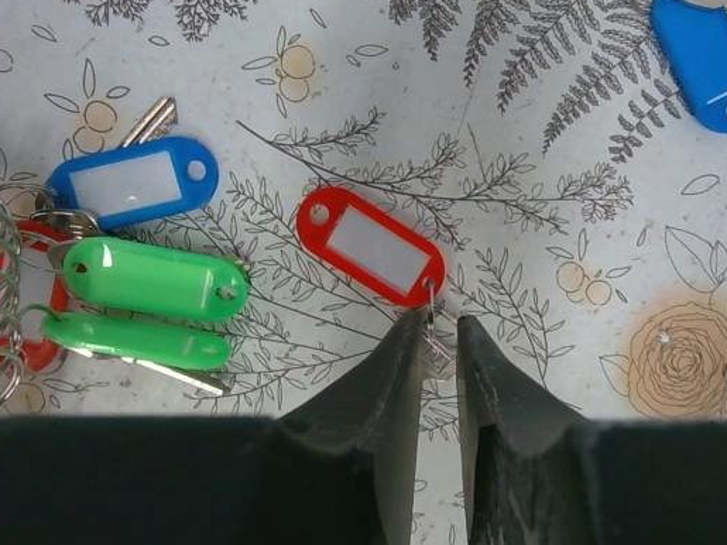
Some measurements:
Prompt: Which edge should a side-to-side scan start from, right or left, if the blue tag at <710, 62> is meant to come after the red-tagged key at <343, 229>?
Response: Left

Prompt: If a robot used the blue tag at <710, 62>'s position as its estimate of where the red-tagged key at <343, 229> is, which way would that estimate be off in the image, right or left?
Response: Right

